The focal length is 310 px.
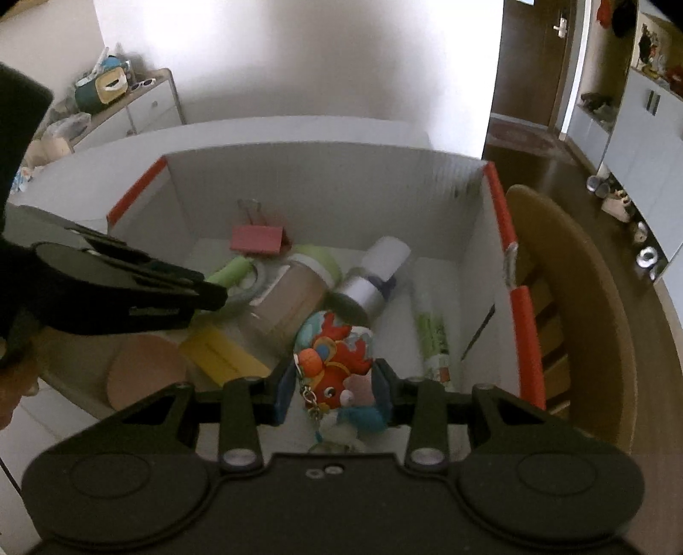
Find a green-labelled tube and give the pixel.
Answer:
(431,337)

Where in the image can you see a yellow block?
[222, 354]

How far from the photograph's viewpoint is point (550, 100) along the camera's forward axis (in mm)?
1652

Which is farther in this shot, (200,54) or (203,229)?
(200,54)

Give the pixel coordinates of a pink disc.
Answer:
[146, 375]

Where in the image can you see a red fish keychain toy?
(333, 366)

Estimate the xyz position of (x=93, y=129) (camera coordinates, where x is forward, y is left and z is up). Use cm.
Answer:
(58.7, 69.1, 47.7)

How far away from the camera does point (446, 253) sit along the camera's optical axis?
0.256 meters

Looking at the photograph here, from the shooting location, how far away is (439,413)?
0.241ft

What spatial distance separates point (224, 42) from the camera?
75.2 cm

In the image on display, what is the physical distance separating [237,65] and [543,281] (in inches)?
43.87

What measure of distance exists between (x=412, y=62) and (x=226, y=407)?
3.526ft

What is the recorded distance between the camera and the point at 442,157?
0.672 ft

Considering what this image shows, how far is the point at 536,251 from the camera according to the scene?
0.295 metres

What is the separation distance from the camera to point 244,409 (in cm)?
7.6

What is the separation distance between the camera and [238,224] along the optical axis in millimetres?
282

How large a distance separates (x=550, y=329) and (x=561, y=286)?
0.052 m

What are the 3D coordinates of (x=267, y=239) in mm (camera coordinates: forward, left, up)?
(267, 60, 51)

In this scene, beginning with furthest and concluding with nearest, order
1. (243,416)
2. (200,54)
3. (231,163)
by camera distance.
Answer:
(200,54) > (231,163) > (243,416)

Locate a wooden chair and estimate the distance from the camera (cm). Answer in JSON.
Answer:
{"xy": [573, 316], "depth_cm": 23.7}

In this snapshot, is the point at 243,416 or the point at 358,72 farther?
the point at 358,72
